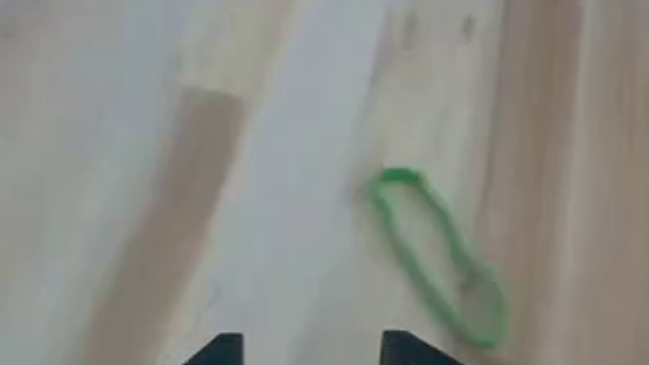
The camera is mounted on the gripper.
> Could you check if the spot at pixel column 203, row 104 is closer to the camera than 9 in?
nope
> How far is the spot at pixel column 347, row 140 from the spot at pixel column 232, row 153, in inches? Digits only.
1.9
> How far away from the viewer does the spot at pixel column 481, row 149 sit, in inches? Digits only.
11.0
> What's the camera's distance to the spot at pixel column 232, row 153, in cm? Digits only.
26.7
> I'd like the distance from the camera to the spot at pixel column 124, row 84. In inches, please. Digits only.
11.1
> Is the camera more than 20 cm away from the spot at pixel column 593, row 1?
yep
